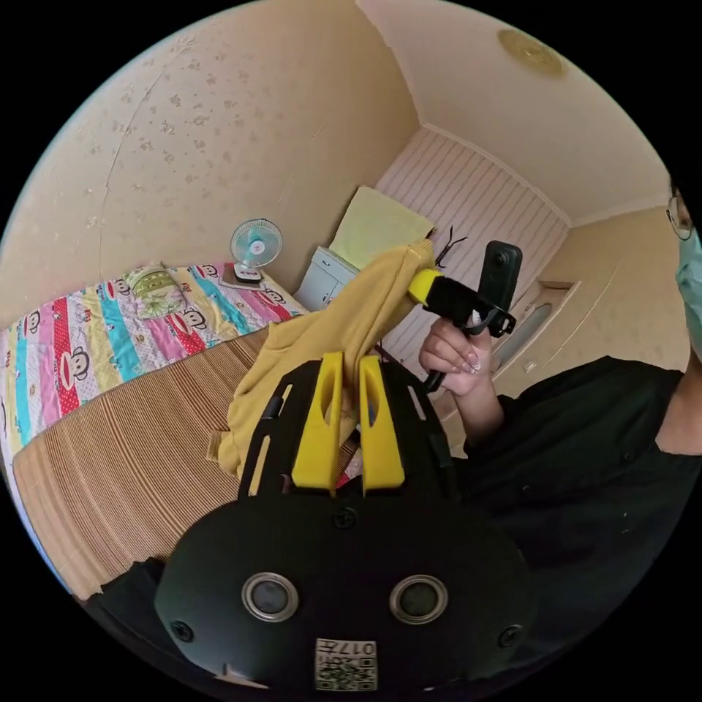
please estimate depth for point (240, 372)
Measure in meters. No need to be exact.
Roughly 1.24 m.
